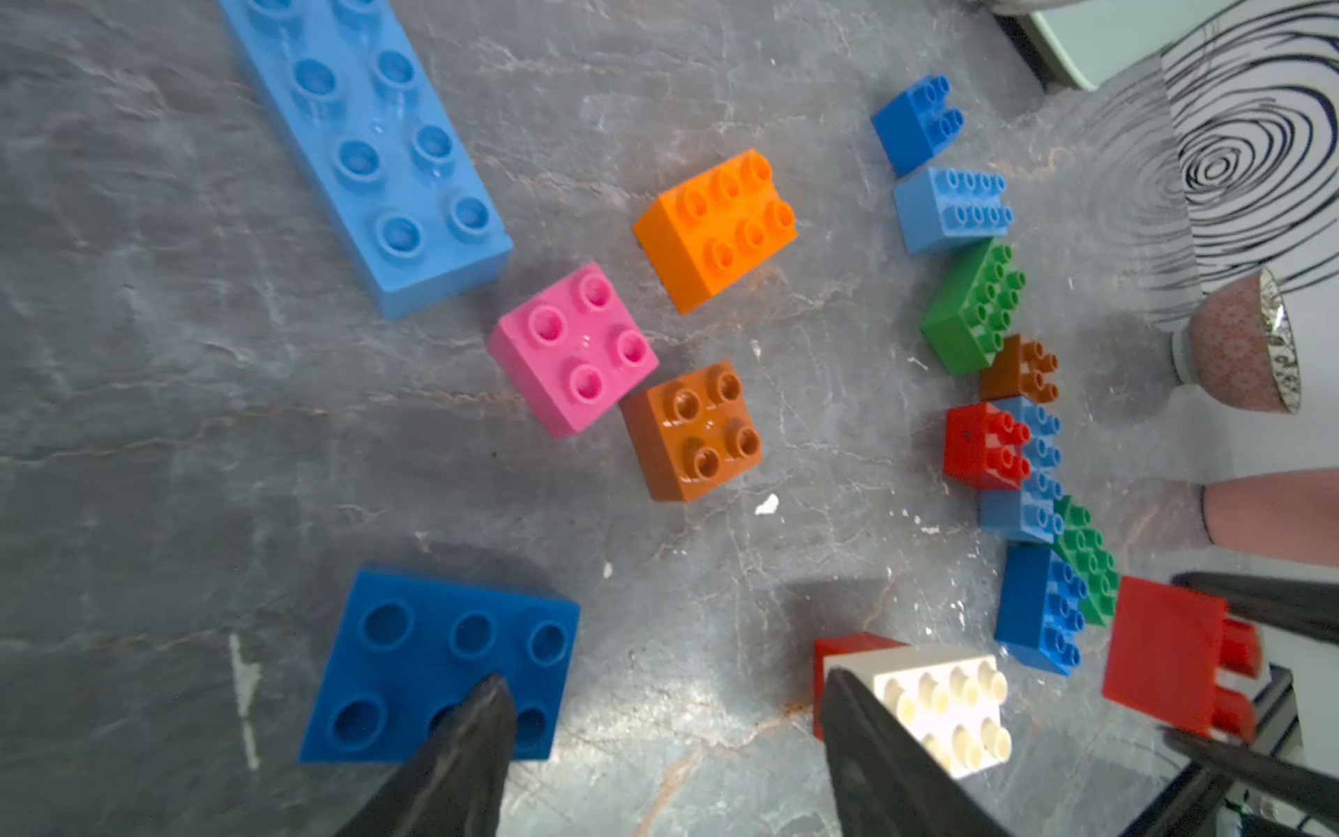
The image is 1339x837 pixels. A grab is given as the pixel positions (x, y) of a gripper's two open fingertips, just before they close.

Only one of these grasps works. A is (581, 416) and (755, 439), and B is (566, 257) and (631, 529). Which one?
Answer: B

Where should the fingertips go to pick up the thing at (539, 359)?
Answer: [[592, 481], [663, 331]]

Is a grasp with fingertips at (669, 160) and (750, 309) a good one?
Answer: Yes

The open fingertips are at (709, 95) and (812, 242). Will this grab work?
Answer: No

